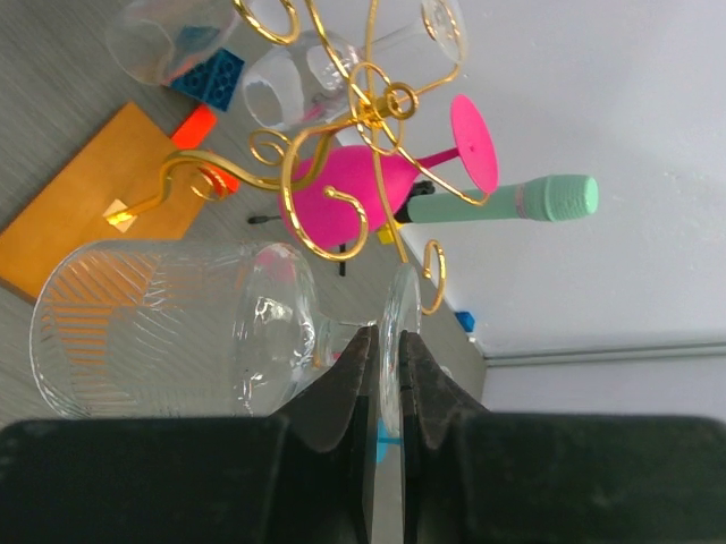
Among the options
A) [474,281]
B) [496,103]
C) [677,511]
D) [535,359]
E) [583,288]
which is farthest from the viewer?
[535,359]

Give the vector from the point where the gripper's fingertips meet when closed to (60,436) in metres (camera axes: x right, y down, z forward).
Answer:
(-0.028, -0.007, -0.114)

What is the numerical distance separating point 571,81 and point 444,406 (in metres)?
0.690

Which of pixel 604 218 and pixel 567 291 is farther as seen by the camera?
pixel 567 291

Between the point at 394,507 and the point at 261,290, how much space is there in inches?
29.12

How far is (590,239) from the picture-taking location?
844mm

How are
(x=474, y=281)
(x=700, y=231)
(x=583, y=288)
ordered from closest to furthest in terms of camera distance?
(x=700, y=231)
(x=583, y=288)
(x=474, y=281)

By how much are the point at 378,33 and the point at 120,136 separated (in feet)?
1.255

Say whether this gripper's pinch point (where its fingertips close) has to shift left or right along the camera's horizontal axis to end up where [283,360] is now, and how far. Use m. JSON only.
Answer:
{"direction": "left", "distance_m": 0.032}

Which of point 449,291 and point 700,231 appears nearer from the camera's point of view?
point 700,231

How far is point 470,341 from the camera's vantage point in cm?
113.3

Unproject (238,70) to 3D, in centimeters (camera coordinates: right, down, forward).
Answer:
(-14.3, -23.3, 57.5)

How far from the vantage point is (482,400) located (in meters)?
1.158

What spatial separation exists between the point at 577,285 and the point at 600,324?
0.134m

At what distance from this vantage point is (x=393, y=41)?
68.6 centimetres

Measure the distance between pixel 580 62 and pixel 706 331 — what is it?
63.1cm

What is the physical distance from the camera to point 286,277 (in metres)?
0.167

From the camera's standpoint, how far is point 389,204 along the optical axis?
39.7 cm

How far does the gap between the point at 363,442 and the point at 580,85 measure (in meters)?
0.699

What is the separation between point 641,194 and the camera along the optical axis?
29.39 inches

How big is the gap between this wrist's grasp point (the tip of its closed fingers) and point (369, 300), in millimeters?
671

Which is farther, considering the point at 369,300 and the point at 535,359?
the point at 535,359

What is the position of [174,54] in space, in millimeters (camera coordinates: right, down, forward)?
(-146, -169, 390)

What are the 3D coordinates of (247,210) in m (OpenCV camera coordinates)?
(-0.144, -0.078, 0.631)

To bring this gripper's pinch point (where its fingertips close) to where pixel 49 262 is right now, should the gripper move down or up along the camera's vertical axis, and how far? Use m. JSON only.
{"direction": "up", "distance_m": 0.027}

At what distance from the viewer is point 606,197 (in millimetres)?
771

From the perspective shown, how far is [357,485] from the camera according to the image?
0.256ft
